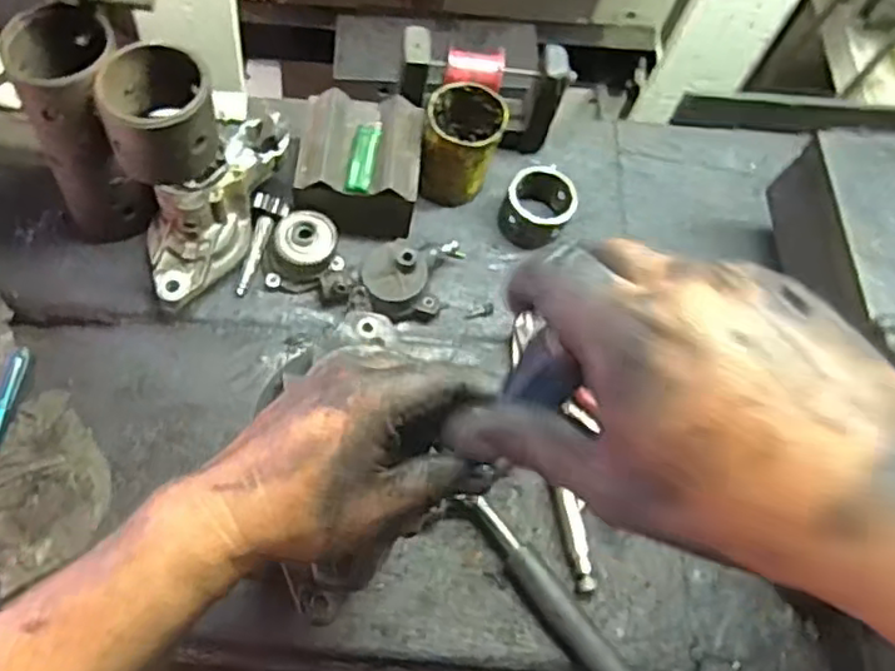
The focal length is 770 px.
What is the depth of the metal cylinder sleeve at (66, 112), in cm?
70.9
